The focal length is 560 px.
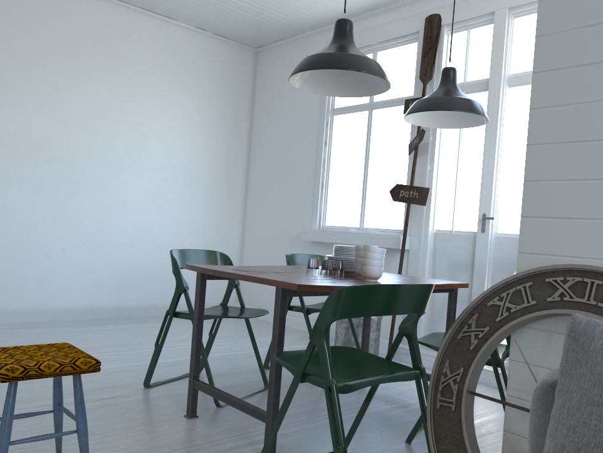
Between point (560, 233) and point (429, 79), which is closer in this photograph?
point (560, 233)

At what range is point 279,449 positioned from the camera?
9.76ft

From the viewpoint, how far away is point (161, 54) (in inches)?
270

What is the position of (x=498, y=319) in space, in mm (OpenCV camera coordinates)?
(798, 377, 2230)

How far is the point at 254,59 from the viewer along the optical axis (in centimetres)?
778

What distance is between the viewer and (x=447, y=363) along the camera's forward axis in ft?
7.74

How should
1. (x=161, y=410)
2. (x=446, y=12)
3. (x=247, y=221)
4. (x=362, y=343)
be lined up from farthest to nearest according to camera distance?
(x=247, y=221)
(x=446, y=12)
(x=362, y=343)
(x=161, y=410)

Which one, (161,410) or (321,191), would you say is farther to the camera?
(321,191)

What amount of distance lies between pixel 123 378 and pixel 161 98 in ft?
12.7

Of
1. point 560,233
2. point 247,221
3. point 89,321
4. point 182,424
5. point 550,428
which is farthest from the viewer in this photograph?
point 247,221

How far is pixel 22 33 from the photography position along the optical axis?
5833 millimetres

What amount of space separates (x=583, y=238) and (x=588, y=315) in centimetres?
31

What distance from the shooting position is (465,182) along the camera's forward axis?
524 cm

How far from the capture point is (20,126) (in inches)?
230

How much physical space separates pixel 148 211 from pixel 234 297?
5.73ft

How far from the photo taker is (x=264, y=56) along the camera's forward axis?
25.1ft

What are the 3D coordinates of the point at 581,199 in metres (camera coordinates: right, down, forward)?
(1.07, -0.10, 2.11)

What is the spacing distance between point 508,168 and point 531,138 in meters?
2.80

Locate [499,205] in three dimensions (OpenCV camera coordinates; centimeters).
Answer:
(177, -19, 497)

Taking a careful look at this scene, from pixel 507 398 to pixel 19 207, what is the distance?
531 centimetres

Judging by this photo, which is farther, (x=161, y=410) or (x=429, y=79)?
(x=429, y=79)

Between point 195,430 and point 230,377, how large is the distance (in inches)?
46.8

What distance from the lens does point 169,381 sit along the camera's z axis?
13.4 ft
